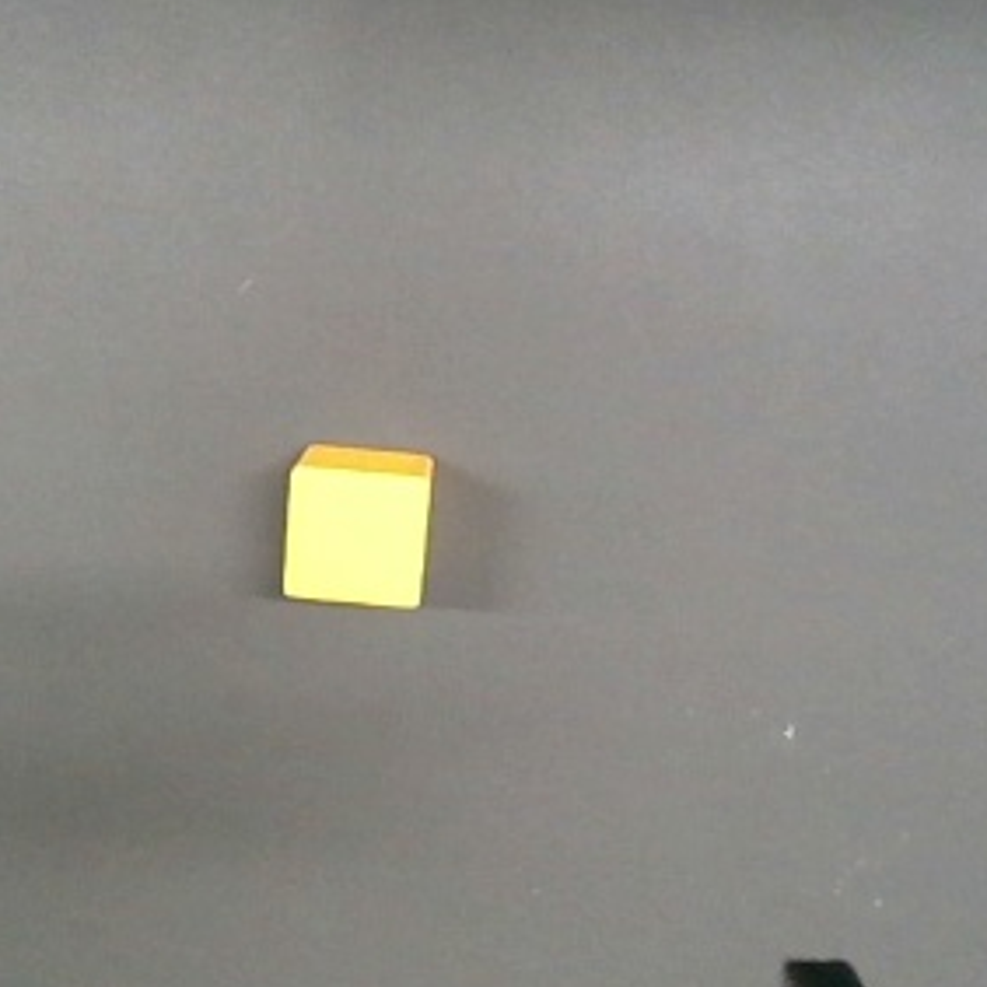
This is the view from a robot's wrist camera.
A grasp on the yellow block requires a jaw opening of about 50 mm.
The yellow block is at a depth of 500 mm.
